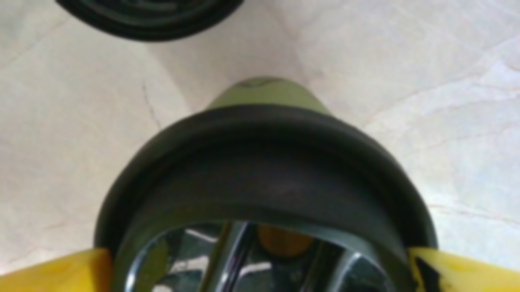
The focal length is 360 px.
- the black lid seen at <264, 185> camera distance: 3 inches
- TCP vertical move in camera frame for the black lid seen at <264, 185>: up
